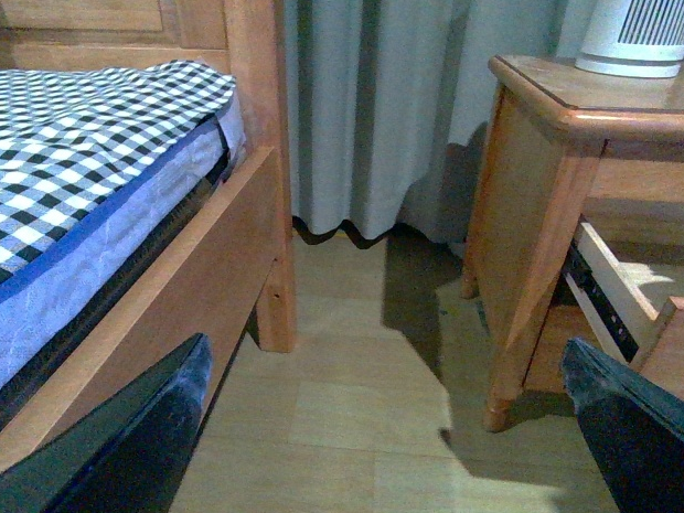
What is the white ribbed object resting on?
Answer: It is resting on top of the wooden nightstand.
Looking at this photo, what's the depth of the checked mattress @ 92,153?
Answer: I'd estimate 30.7 cm.
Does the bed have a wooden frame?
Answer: Yes, it does.
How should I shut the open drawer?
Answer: Push its front gently inward.
